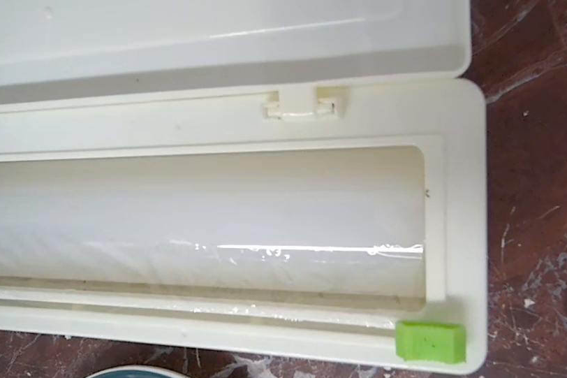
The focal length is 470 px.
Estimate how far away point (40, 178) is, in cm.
20.8
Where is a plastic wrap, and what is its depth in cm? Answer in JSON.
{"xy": [130, 226], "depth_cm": 19.7}
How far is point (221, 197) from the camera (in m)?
0.182
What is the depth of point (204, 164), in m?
0.186
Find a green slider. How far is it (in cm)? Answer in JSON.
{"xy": [429, 341], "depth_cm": 15.2}
